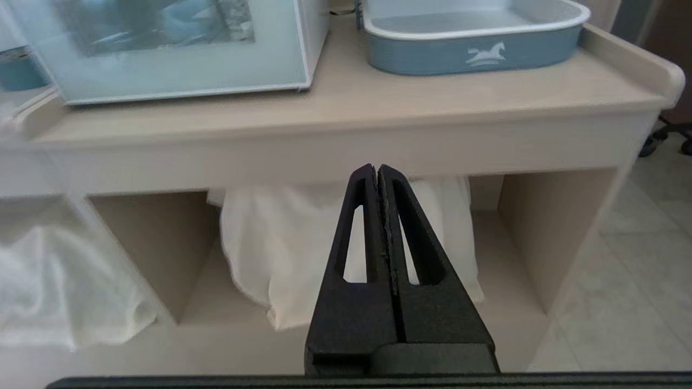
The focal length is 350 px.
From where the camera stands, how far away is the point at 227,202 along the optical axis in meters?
0.680

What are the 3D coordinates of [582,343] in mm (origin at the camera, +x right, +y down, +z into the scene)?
(732, 461, 1079)

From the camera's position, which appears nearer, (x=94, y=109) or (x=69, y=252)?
(x=94, y=109)

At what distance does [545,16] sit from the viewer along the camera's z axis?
631mm

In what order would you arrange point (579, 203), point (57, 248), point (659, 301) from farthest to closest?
point (659, 301) → point (57, 248) → point (579, 203)

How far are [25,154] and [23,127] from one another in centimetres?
5.0

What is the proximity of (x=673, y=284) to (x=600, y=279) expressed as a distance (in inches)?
9.02

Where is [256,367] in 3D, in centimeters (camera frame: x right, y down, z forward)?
(-23.2, 44.6, 91.0)

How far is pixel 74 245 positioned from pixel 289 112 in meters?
0.638

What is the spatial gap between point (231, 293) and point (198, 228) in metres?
0.197

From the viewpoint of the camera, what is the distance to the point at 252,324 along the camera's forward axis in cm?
78.6

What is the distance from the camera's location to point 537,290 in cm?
77.4

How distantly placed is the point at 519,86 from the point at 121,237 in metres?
0.698

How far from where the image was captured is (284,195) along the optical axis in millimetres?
668

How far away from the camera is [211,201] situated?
758 millimetres

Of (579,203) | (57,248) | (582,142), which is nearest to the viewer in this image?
(582,142)

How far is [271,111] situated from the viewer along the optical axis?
0.480 metres

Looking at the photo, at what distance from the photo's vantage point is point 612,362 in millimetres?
1028

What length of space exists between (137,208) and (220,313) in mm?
301

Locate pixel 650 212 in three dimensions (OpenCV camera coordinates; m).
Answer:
(1.235, 0.072, 1.412)

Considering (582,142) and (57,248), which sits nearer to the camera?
(582,142)

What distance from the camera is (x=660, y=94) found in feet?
1.385

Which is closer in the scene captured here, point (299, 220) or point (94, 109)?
point (94, 109)
